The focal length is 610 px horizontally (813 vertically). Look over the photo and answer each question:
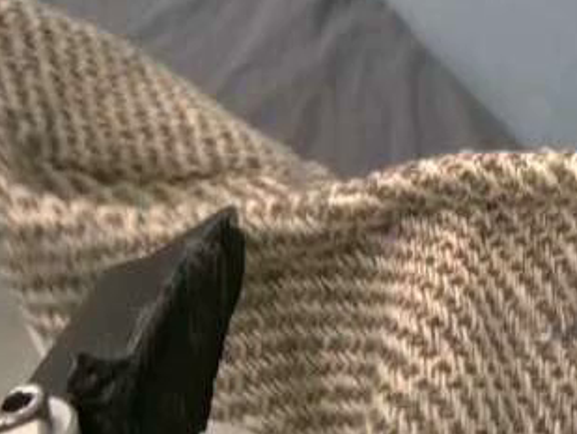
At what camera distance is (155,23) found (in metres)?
0.574

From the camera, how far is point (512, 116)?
0.469m

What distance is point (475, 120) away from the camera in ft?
1.612

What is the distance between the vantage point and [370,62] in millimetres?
548

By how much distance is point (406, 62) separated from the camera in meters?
0.545

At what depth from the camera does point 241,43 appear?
56.0 centimetres

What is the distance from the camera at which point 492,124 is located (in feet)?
1.593

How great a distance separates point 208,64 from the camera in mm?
541

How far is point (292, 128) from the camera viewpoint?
49.1cm
